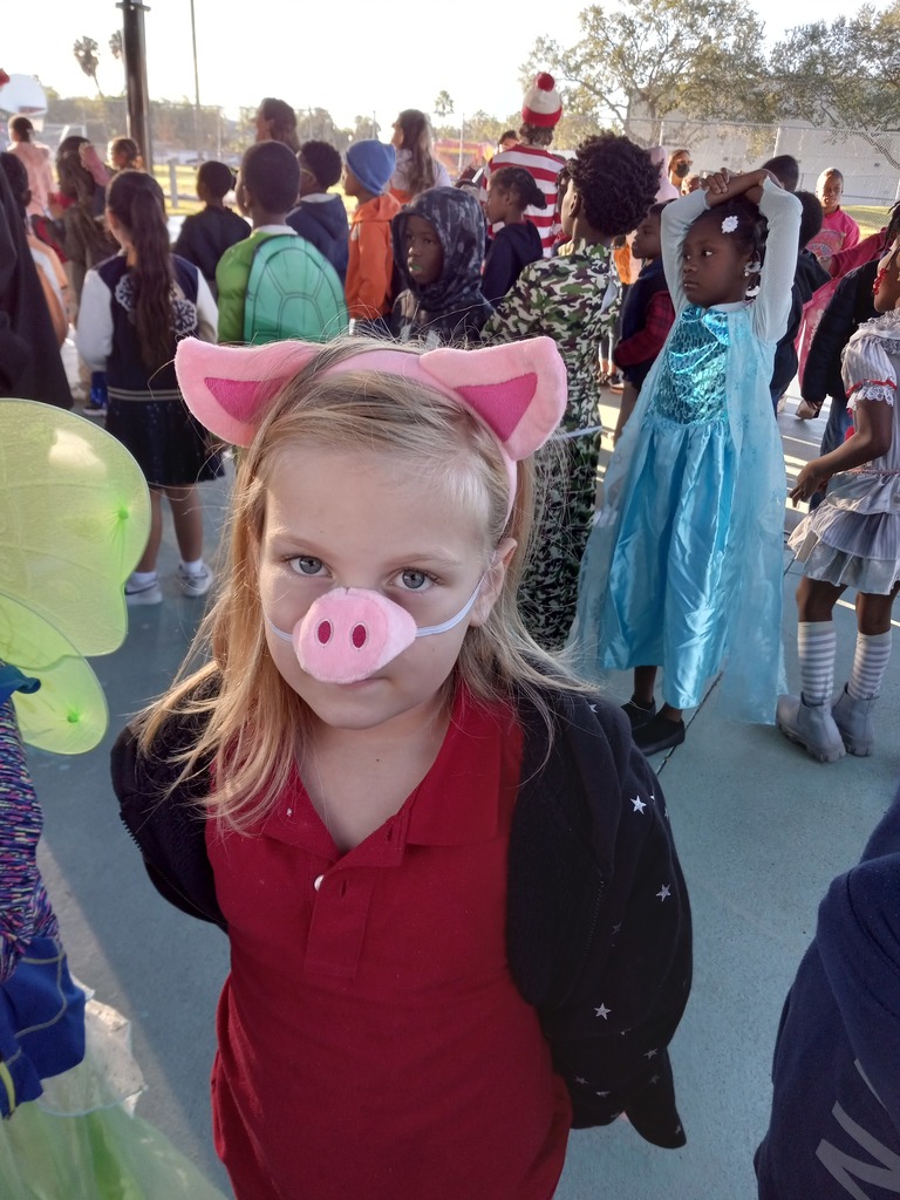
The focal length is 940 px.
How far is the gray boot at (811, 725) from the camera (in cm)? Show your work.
Endpoints: (779, 729), (838, 729)
Real size ≈ 15.4 cm
Size in pixels = 838 - 779 = 59 px
Distance = focal length * real size / size in pixels = 940 * 15.4 / 59 = 245.4 cm
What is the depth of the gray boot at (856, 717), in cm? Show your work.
Endpoints: (845, 686), (866, 757)
Real size ≈ 19.4 cm
Size in pixels = sqrt((866 - 845)^2 + (757 - 686)^2) = 74 px
Distance = focal length * real size / size in pixels = 940 * 19.4 / 74 = 246.4 cm
